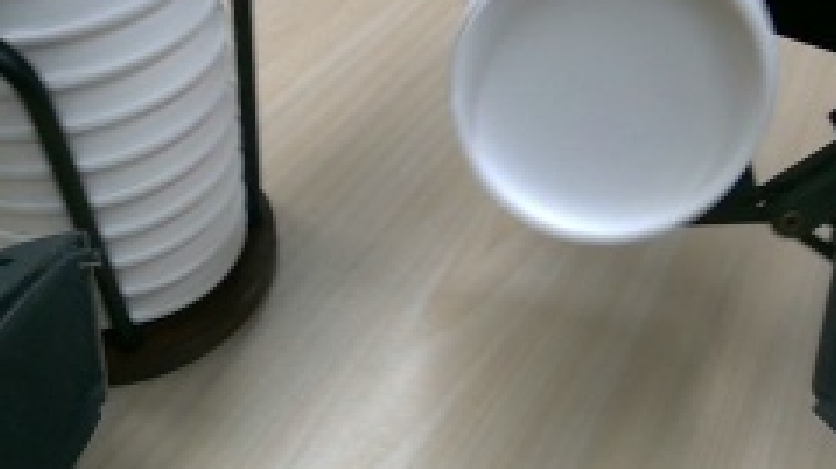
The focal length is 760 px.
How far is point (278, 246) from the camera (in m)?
0.290
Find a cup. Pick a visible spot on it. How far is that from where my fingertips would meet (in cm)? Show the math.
Where the fingertips would meet: pixel (463, 250), depth ≈ 11.4 cm
Cup: pixel (613, 64), depth ≈ 17.3 cm
Ahead = object depth - fingertip depth = 17.3 - 11.4 = 5.9 cm
Right of the fingertips ≈ 3.9 cm
Down from the fingertips ≈ -3.8 cm
Total distance = √(ahead² + right² + down²) = √(5.9² + 3.9² + (-3.8)²) = 8.0 cm
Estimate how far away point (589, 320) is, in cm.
27.1
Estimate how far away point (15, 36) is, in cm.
16.6
